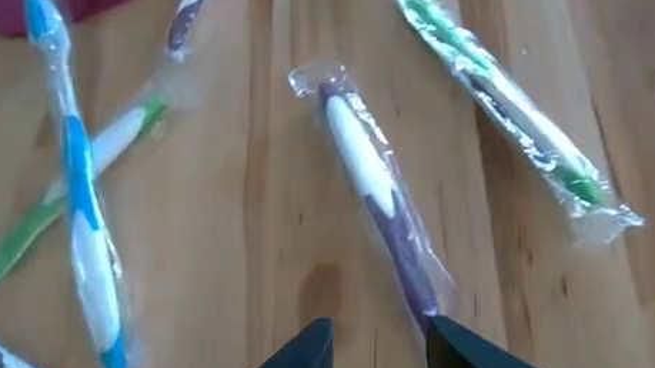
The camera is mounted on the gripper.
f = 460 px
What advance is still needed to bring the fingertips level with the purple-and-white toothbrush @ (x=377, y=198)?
68mm.
